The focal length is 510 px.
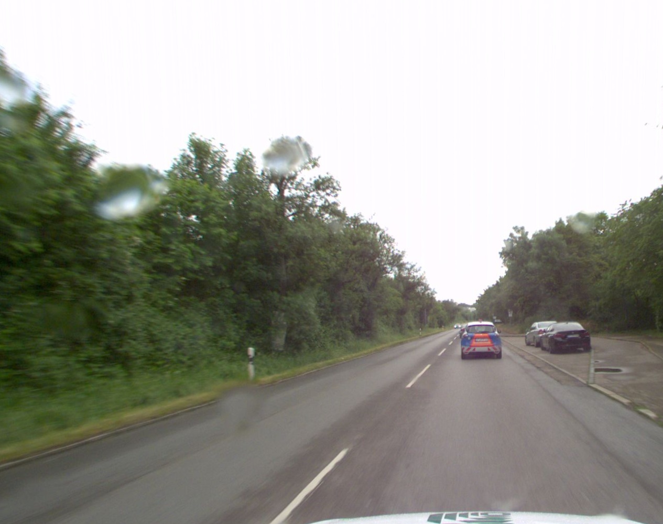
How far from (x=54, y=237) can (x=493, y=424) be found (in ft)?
39.3

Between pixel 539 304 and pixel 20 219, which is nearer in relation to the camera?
pixel 20 219

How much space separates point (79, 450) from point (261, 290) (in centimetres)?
1628

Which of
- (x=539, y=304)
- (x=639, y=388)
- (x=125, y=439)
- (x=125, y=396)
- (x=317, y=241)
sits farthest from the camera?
(x=539, y=304)

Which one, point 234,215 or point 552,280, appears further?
point 552,280

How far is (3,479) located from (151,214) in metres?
14.5

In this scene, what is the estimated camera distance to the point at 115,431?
9.29 m

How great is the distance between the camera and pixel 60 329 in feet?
46.4

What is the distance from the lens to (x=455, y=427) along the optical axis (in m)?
6.99

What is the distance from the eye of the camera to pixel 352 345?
34.4 meters

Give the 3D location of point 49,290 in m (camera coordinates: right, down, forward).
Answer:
(-6.52, 0.80, 14.50)

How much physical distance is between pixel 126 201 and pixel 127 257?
1859mm

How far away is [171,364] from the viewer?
15175 mm

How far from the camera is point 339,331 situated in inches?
1352

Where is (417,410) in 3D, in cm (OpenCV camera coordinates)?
(149, 254, 855)

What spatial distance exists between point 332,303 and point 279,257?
977cm

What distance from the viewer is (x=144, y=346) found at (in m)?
17.0

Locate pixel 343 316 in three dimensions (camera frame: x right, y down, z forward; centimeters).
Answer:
(100, 363, 3448)

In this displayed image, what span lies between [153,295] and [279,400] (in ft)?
27.7

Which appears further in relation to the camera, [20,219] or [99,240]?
[99,240]

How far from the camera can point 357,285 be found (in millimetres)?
39310

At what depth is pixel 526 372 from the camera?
14167mm

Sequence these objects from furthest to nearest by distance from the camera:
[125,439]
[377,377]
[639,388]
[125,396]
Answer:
[377,377] → [125,396] → [639,388] → [125,439]
